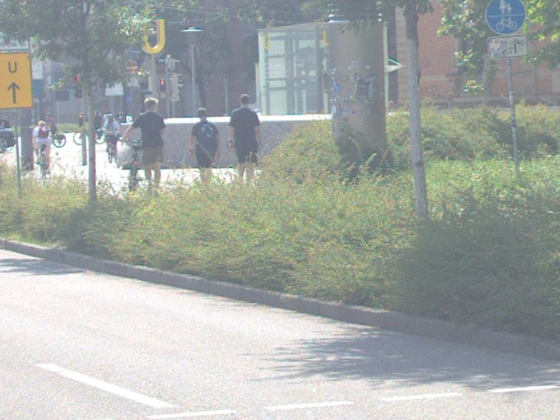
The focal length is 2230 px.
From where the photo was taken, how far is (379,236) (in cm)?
1971

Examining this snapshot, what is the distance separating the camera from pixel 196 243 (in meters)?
22.5

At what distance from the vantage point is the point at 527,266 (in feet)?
52.2

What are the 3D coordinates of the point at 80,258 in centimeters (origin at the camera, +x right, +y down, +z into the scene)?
(-244, 60, 2755)

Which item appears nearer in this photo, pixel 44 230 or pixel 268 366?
pixel 268 366

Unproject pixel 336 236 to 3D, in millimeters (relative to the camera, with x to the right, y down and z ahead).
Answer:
(502, 234, 19912)

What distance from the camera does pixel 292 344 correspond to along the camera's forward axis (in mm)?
16344

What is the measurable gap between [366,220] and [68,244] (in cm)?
988

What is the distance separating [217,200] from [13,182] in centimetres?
1425

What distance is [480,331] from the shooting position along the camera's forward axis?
1586cm

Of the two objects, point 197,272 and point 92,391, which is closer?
point 92,391

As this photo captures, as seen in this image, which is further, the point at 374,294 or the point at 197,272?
the point at 197,272

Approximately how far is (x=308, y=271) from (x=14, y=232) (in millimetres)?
13621

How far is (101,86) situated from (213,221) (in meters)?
7.18

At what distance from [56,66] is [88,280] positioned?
39.6 feet

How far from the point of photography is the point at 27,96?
35.8m

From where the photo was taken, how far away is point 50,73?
35.9m

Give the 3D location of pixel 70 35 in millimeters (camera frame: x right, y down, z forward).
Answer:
(-2761, -2289, 29614)

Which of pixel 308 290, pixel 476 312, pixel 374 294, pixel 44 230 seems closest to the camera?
pixel 476 312

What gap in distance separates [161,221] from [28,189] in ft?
38.2

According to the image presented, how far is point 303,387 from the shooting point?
44.9 ft

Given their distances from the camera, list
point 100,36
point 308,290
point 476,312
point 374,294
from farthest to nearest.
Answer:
1. point 100,36
2. point 308,290
3. point 374,294
4. point 476,312

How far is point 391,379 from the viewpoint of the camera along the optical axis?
1404 cm
